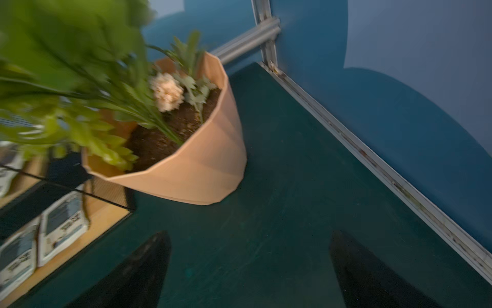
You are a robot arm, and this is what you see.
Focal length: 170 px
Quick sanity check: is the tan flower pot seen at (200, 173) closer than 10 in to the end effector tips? yep
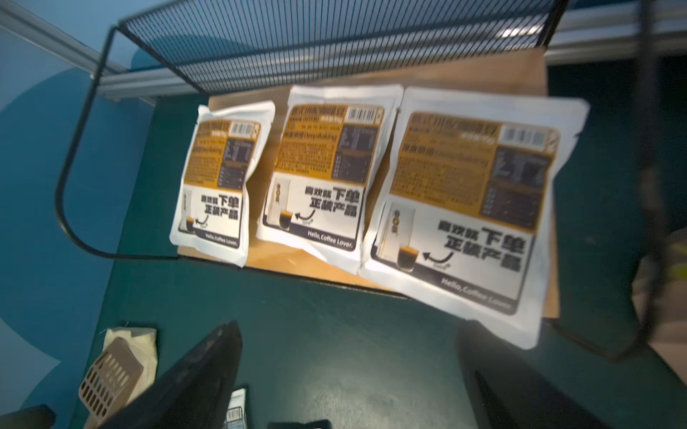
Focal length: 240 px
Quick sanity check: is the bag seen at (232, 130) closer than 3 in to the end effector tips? nope
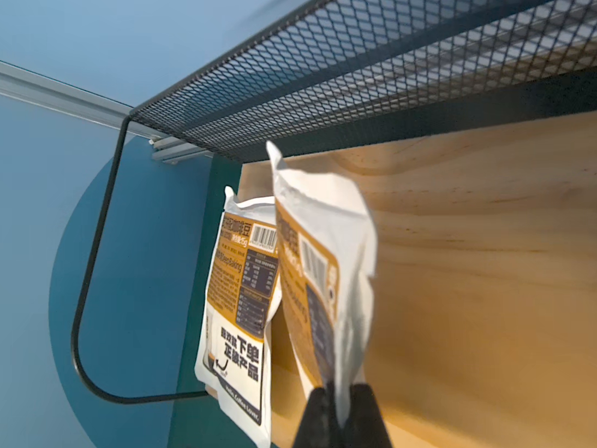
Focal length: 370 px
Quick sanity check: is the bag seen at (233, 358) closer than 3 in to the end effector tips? nope
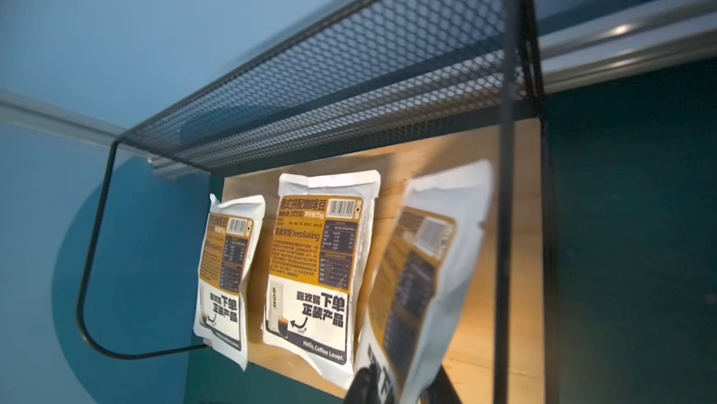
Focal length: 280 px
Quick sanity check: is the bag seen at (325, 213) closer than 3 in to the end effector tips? nope
